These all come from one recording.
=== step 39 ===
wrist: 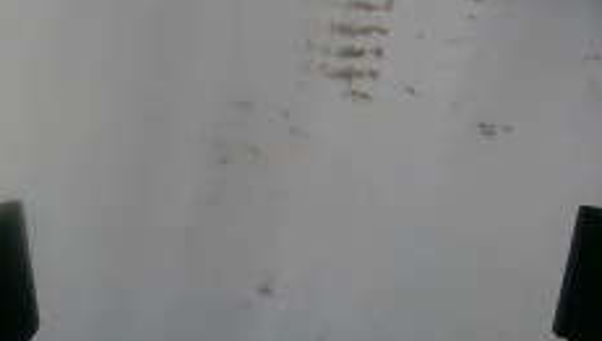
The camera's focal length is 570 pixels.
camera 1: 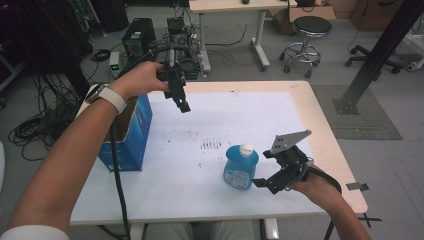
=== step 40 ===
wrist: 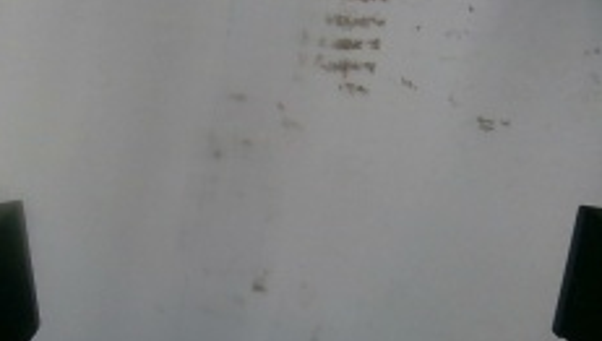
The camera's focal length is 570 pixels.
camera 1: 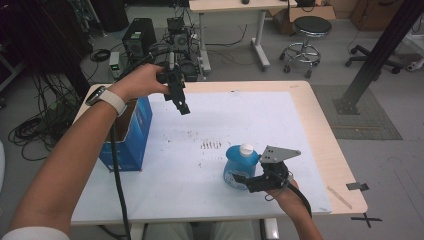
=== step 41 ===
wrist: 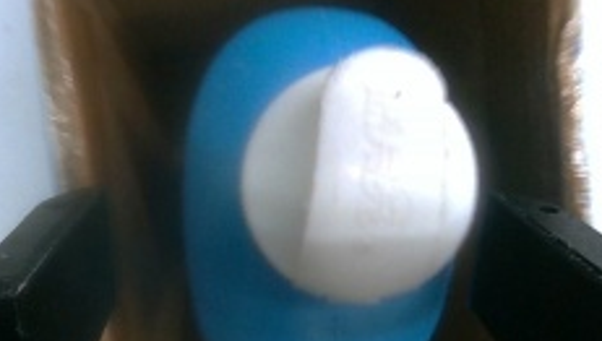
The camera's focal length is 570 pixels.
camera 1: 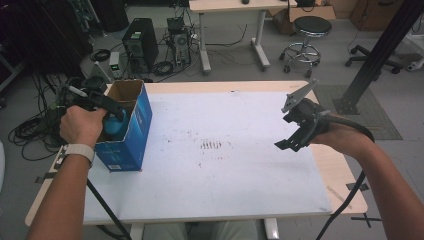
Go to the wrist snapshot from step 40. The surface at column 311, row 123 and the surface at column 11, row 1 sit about 7 inches from each other.
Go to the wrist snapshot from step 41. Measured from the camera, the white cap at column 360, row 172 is 3 inches away.
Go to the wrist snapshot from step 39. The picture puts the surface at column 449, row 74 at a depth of 12 inches.
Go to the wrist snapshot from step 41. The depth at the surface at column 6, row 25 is 10 inches.
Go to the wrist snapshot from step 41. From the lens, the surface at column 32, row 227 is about 3 inches away.
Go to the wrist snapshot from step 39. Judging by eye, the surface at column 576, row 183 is 12 inches from the camera.
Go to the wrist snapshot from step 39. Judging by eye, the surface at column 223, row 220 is 12 inches from the camera.
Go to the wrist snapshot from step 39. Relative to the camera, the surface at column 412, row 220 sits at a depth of 12 inches.
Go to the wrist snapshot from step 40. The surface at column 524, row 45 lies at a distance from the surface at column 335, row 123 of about 4 inches.
